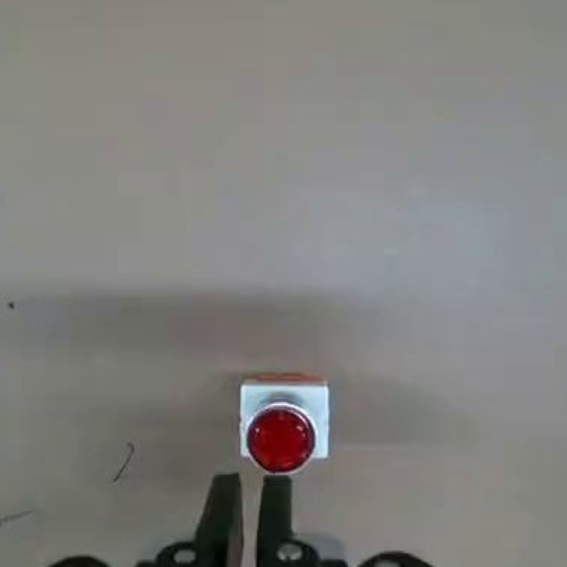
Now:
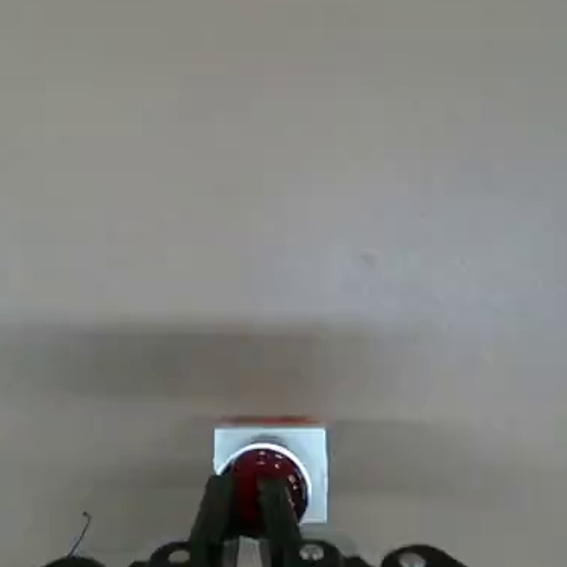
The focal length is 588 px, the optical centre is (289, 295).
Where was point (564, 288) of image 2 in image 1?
[533, 271]
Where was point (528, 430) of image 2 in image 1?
[497, 388]
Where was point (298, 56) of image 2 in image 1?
[314, 64]
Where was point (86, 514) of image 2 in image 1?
[131, 445]
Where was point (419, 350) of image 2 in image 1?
[409, 319]
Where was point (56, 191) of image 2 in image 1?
[103, 176]
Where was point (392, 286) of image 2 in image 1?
[388, 265]
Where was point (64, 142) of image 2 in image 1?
[110, 134]
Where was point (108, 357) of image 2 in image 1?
[147, 319]
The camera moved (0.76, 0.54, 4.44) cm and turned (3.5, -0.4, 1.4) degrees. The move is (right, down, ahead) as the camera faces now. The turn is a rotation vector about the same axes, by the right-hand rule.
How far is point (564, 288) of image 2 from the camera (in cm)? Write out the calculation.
Match in image 1: (533, 271)
Lens distortion: small
With the camera's turn undone = (533, 271) rotated by (-3.5, 0.4, -1.4) degrees = (537, 301)
Parallax in x = 537 − 564 = -27 px
Pixels from centre = 537 − 289 = 248 px
Depth = (focal length × move right − pixels from centre × move ahead) / parallax = (588 × 0.76 − 248 × 4.44) / (-27) = (446.88 − 1101.12) / (-27) = -654.24 / (-27) = 24.2 cm
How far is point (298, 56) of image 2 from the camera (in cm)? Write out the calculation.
Match in image 1: (314, 64)
Lens distortion: small
With the camera's turn undone = (314, 64) rotated by (-3.5, 0.4, -1.4) degrees = (312, 104)
Parallax in y = 104 − 56 = 48 px
Pixels from centre = 104 − 295 = -191 px
Depth = (focal length × move down − pixels from centre × move ahead) / parallax = (588 × 0.54 − (-191) × 4.44) / 48 = (317.52 − (-848.04)) / 48 = 1165.56 / 48 = 24.3 cm
